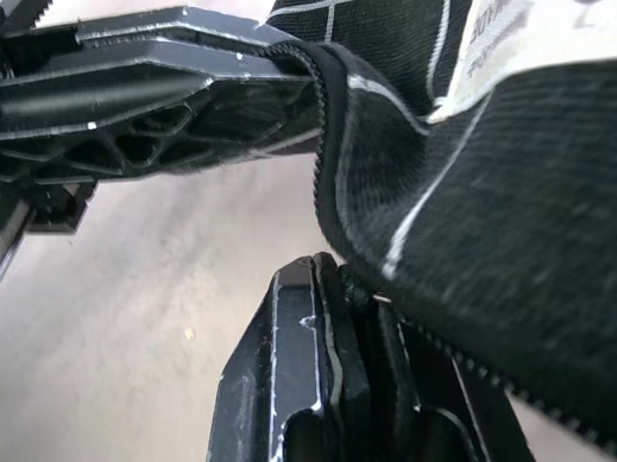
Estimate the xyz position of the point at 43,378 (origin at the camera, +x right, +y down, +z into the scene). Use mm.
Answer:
(-126, 70, 219)

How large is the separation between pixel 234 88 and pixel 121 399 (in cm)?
15.6

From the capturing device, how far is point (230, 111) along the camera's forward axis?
8.1cm

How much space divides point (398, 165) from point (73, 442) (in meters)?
0.196

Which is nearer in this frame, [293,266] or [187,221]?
[293,266]

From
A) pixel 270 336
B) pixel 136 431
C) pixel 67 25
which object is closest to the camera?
pixel 270 336

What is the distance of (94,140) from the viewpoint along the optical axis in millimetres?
84

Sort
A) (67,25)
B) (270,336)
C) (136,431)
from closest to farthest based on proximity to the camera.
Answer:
(270,336)
(67,25)
(136,431)

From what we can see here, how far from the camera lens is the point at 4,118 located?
84mm

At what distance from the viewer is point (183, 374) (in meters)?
0.174

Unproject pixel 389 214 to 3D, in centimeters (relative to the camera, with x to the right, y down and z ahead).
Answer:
(1.0, -0.2, 6.1)

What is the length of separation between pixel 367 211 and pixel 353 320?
0.019m

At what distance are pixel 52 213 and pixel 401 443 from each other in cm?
9.6

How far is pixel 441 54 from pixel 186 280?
13.5 centimetres

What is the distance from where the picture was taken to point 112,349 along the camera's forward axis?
7.84 inches

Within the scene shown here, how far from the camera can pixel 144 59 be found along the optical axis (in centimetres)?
7.4

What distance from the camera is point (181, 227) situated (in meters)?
0.199

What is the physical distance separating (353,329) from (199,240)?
0.434 feet

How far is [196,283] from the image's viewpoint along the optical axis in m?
0.184

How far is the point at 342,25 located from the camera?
10.7 centimetres

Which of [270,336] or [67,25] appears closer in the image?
[270,336]

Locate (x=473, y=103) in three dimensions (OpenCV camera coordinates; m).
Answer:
(0.024, -0.019, 0.069)

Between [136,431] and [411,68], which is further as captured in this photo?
[136,431]
